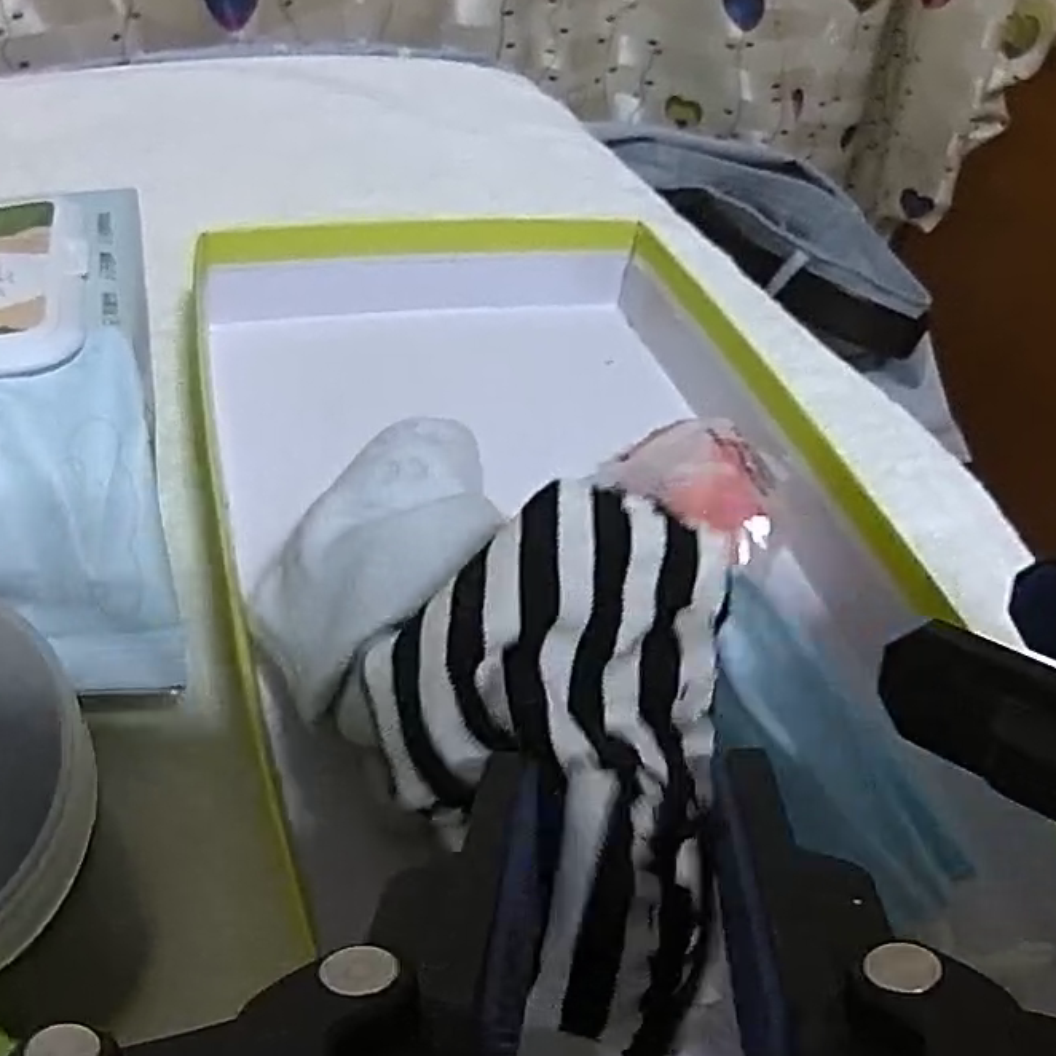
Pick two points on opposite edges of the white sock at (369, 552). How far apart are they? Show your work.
Real span: about 5.9 cm
Edge pixels: (271, 659), (474, 440)
Span in the image = sqrt((474 - 271)^2 + (659 - 440)^2) = 299 px
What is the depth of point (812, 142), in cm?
95.6
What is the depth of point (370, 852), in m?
0.179
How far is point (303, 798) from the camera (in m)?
0.184
